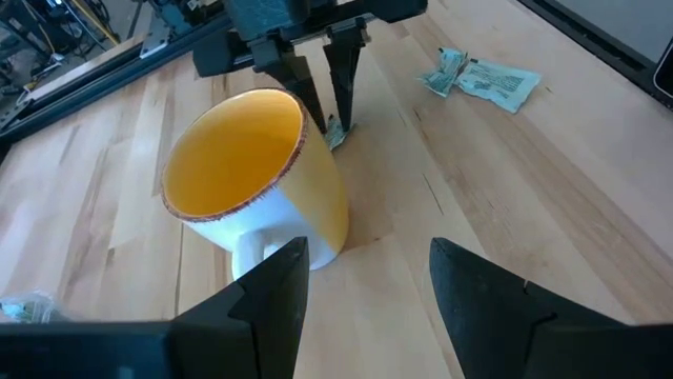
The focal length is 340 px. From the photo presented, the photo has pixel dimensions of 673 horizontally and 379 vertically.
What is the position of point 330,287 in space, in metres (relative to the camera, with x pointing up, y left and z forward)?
(-0.063, 0.006, 0.225)

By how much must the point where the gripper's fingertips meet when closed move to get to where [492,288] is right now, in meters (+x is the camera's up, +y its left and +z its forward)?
(-0.001, -0.022, -0.039)

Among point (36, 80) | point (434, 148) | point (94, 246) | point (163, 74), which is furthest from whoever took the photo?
point (36, 80)

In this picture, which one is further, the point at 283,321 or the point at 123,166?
the point at 123,166

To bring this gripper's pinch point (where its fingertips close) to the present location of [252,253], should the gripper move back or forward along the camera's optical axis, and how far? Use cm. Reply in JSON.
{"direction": "forward", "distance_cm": 4.8}

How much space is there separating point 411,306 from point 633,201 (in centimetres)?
13.7

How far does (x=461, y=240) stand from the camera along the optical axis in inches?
8.30

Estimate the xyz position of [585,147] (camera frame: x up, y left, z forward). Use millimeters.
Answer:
(28, -156, 214)

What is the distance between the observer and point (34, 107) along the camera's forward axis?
57.3 cm

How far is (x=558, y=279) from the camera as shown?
7.10 inches

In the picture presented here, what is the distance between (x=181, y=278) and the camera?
10.83 inches

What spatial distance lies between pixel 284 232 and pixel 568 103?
0.705 feet

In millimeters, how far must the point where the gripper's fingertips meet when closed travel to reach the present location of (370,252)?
121

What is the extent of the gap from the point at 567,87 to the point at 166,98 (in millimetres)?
454

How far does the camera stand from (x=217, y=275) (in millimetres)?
264

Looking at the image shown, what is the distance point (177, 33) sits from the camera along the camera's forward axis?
504 mm

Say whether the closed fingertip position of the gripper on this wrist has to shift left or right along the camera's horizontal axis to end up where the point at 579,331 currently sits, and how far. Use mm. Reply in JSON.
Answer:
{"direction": "right", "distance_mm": 25}

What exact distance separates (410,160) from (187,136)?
0.507 ft

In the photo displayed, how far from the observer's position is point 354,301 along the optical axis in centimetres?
21.4

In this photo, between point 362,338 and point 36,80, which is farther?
point 36,80

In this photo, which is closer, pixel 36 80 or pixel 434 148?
pixel 434 148

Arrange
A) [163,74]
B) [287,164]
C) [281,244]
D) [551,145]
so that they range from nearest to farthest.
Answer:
[287,164] → [281,244] → [551,145] → [163,74]

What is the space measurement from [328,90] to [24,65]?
4.232 metres

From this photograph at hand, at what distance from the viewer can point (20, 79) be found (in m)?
3.150

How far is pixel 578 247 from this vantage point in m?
0.185

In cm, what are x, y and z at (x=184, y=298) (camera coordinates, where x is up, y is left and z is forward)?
(-8.2, 12.0, 26.2)

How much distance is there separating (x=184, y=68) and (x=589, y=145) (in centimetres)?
49.0
